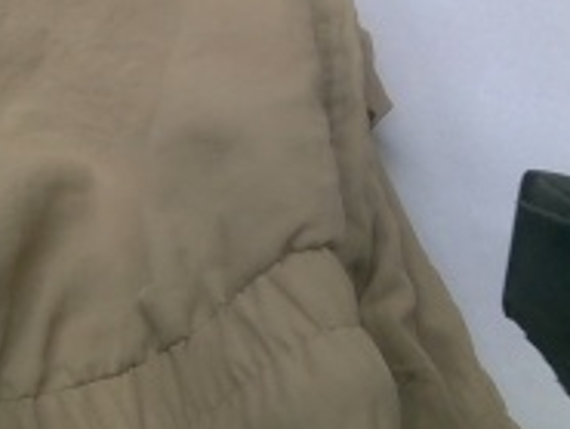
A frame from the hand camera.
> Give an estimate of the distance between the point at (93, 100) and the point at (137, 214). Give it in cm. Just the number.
3.9
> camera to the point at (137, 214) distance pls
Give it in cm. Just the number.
14.6
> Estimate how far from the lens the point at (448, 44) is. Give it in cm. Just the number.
21.6
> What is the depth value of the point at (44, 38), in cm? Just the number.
17.2
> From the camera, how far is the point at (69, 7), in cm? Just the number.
17.6
